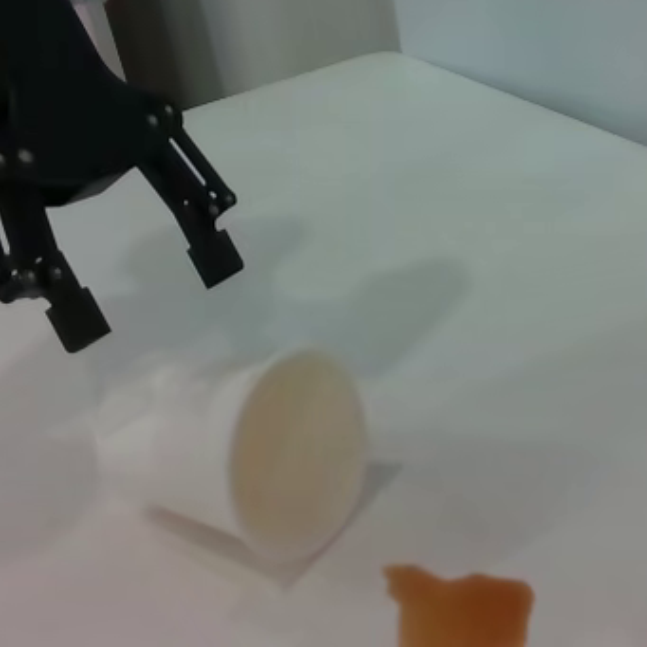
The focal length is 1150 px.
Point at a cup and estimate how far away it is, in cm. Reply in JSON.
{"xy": [262, 452], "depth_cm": 39.2}
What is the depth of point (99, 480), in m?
0.475
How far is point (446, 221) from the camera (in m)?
0.656
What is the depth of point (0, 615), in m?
0.410
